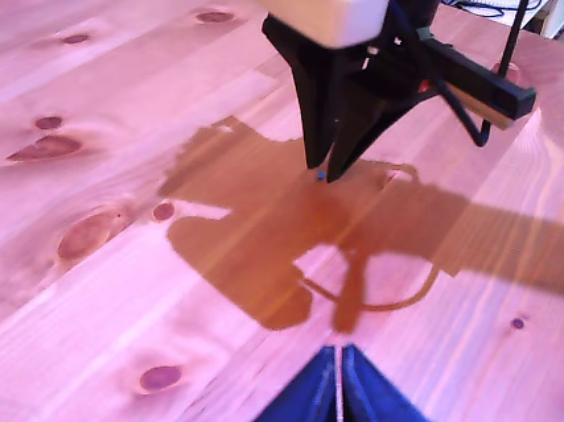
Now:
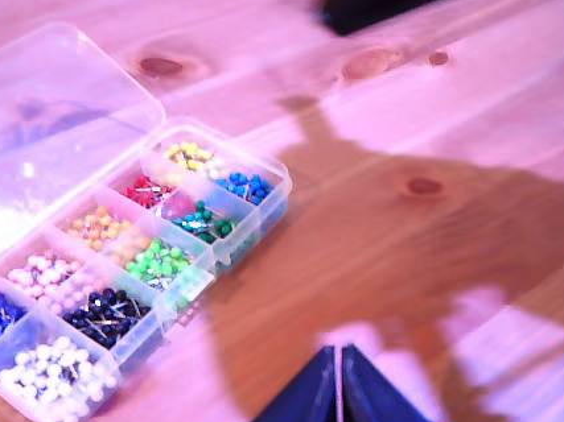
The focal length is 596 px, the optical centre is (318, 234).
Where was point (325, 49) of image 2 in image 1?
[39, 225]
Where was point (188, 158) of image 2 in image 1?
out of view
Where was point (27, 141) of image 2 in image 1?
out of view
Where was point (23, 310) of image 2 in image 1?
out of view
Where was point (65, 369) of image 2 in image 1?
out of view
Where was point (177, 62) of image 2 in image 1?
out of view
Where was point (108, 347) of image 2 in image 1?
out of view
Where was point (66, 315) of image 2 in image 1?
out of view
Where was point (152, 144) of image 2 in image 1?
out of view
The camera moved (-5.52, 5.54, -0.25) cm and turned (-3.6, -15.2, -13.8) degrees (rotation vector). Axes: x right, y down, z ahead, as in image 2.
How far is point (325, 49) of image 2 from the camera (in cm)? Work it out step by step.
Same point in image 1: (39, 225)
Lens distortion: small
With the camera's turn undone = (39, 225) rotated by (3.6, 15.2, 13.8) degrees = (225, 146)
Disparity in x = 225 - 325 = -100 px
Pixels from centre = 225 - 318 = -93 px
Depth = (focal length * move right - pixels from centre * move ahead) / disparity = (596 * (-5.52) - (-93) * (-0.25)) / (-100) = (-3289.92 - 23.25) / (-100) = -3313.17 / (-100) = 33.1 cm
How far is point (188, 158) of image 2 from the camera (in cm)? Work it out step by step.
Same point in image 1: out of view, so can't triangulate
Depth by eye ≈ 25.7 cm
